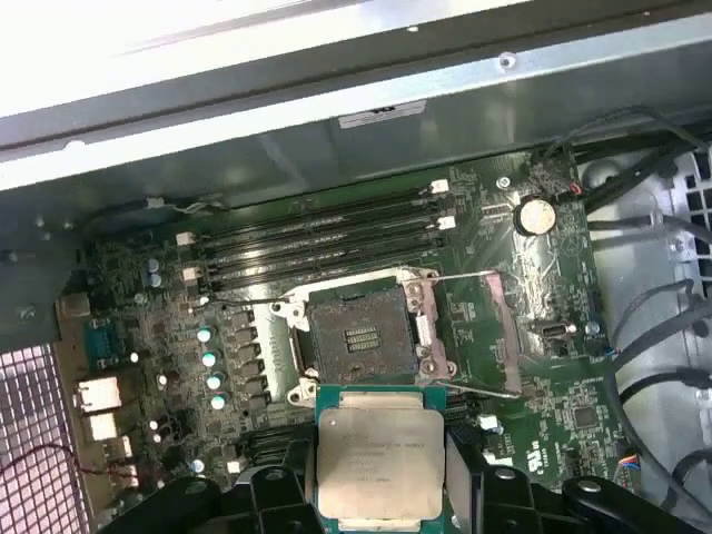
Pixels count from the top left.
1. Estimate the camera's range to the socket at column 361, row 339. Report lengths in meters. Return JSON.
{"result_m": 0.264}
2. Estimate, in the real 3D scene, the distance from the socket at column 361, row 339 to the surface at column 224, row 425. Report lengths in meters. Return JSON.
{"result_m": 0.101}
3. Range to the cpu at column 382, row 456 in meters? Return JSON.
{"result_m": 0.150}
4. what depth is the surface at column 681, row 140 at
Report lengths in meters. Return JSON.
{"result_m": 0.257}
5. What's the camera depth reading for the surface at column 257, row 216 in meters? Return JSON.
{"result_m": 0.268}
6. What's the camera depth reading for the surface at column 224, row 425 in meters? Return JSON.
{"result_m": 0.272}
